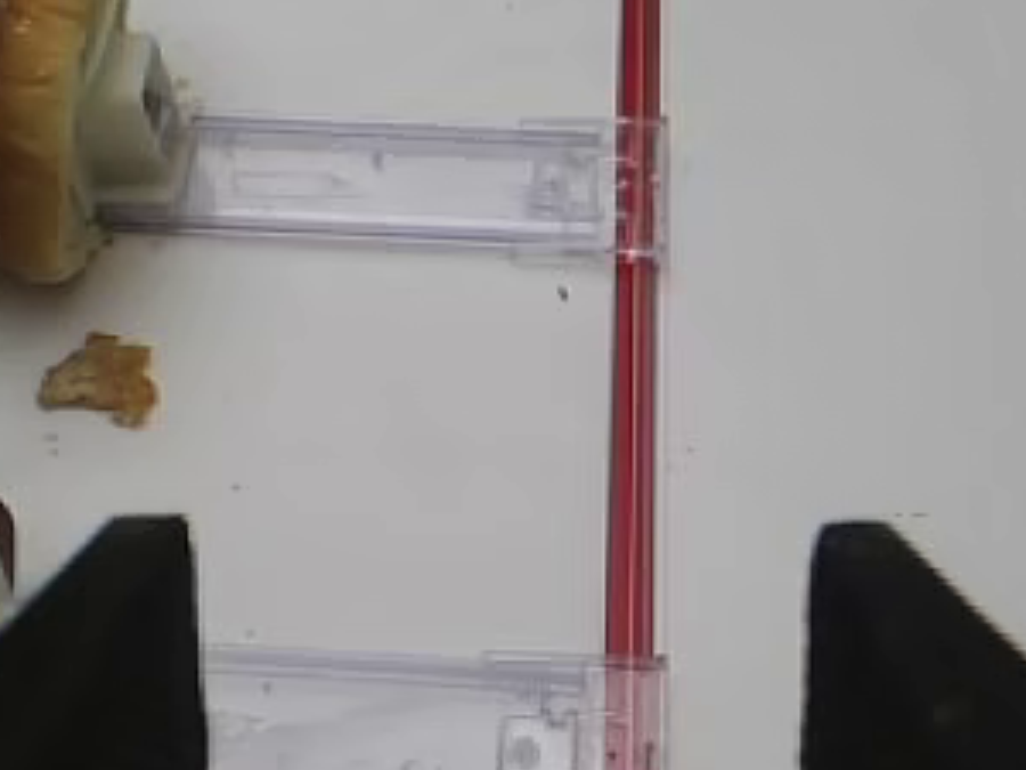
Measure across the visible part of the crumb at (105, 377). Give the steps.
True size: about 2.4 cm
Edges: (54, 366), (158, 390)
Size in pixels = sqrt((158 - 54)^2 + (390 - 366)^2) = 107 px
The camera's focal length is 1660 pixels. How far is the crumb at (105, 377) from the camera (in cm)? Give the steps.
Depth = focal length * true size / size in pixels = 1660 * 2.4 / 107 = 37.2 cm
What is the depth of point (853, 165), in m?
0.406
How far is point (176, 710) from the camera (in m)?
0.110
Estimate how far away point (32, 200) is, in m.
0.343
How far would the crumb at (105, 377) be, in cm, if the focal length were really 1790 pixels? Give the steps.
Depth = focal length * true size / size in pixels = 1790 * 2.4 / 107 = 40.1 cm
